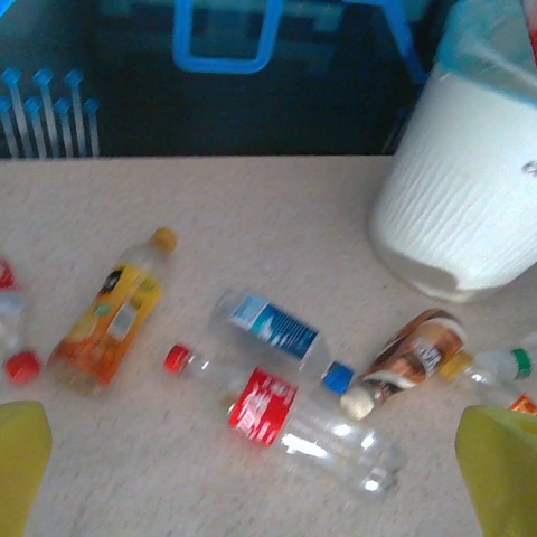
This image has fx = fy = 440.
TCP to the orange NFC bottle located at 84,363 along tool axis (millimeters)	241
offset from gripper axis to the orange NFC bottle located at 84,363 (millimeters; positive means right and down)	-151, 183
